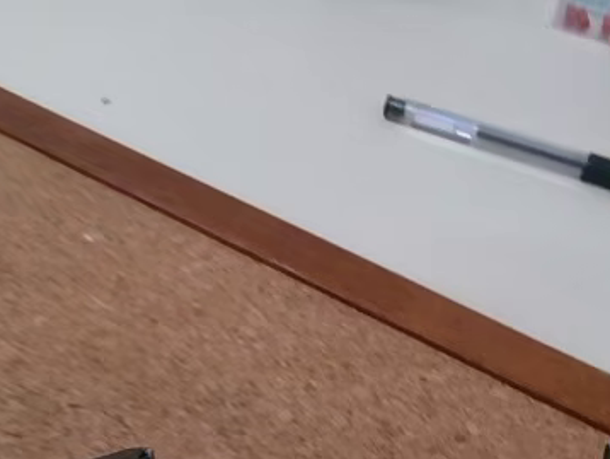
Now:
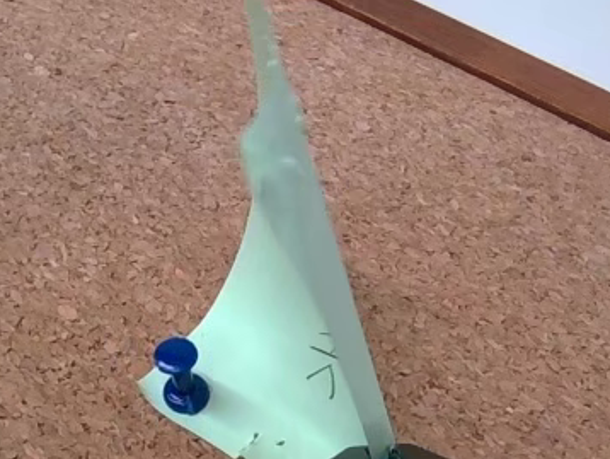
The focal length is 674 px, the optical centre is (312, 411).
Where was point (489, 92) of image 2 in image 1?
[419, 353]
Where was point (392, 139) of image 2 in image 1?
[317, 430]
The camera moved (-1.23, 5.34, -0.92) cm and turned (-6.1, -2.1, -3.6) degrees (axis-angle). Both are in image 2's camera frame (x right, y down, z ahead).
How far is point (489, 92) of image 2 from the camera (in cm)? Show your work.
Match in image 1: (419, 353)
Lens distortion: small
Corrected for the turn = (419, 353) rotated by (6.1, 2.1, 3.6) degrees = (452, 287)
Shift in y = 287 − 92 = 195 px
Pixels from centre = 287 − 411 = -124 px
Depth = (focal length × move down − pixels from centre × move ahead) / shift = (674 × 5.34 − (-124) × (-0.92)) / 195 = (3599.16 − 114.08) / 195 = 3485.08 / 195 = 17.9 cm
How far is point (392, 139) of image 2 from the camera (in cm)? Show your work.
Match in image 1: (317, 430)
Lens distortion: small
Corrected for the turn = (317, 430) rotated by (6.1, 2.1, 3.6) degrees = (343, 359)
Shift in y = 359 − 139 = 220 px
Pixels from centre = 359 − 411 = -52 px
Depth = (focal length × move down − pixels from centre × move ahead) / shift = (674 × 5.34 − (-52) × (-0.92)) / 220 = (3599.16 − 47.84) / 220 = 3551.32 / 220 = 16.1 cm
